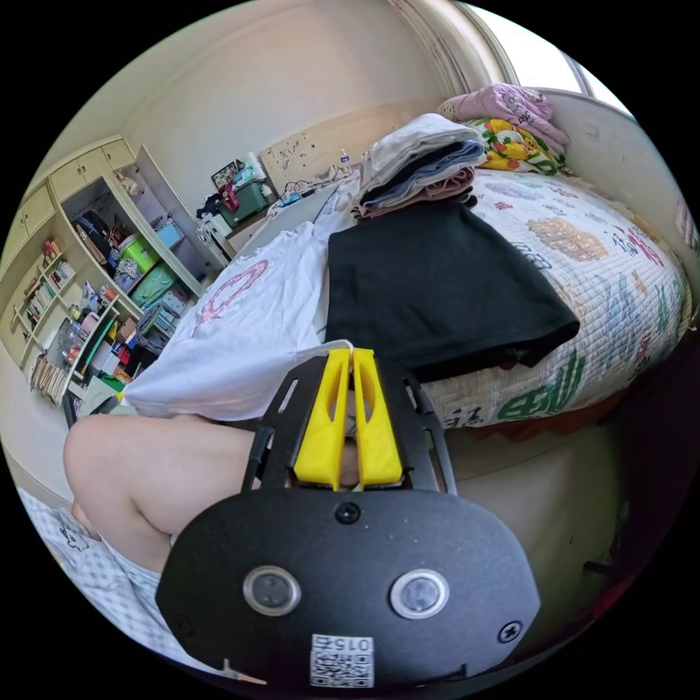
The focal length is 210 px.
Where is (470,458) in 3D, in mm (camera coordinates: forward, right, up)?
(714, 491, -411)

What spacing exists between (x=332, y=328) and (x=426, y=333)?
163mm

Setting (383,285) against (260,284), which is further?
(260,284)

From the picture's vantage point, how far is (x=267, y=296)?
21.76 inches

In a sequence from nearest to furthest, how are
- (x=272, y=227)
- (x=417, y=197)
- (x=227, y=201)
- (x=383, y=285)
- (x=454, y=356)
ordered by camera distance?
(x=454, y=356) < (x=383, y=285) < (x=417, y=197) < (x=272, y=227) < (x=227, y=201)

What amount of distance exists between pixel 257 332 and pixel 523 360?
517 mm

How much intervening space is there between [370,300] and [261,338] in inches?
9.78

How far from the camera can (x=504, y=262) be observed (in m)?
0.310

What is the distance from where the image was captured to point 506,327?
0.250 m

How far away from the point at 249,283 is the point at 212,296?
0.327 metres

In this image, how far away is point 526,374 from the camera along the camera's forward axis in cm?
26.5

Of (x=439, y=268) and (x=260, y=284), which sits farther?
(x=260, y=284)

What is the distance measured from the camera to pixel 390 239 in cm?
45.0

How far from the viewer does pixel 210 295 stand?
2.888ft

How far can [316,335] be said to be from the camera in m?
0.383

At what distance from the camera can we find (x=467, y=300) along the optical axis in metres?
0.295

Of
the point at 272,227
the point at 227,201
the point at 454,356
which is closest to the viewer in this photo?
the point at 454,356

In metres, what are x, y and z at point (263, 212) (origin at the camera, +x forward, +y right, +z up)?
(2.218, -1.173, 1.936)

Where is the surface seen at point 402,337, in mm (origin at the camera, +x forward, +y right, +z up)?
(301, 75, 32)

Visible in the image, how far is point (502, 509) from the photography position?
21.71 inches

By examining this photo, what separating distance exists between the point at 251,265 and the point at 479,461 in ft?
4.334

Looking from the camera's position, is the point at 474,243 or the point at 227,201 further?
the point at 227,201

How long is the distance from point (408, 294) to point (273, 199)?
316.9 centimetres
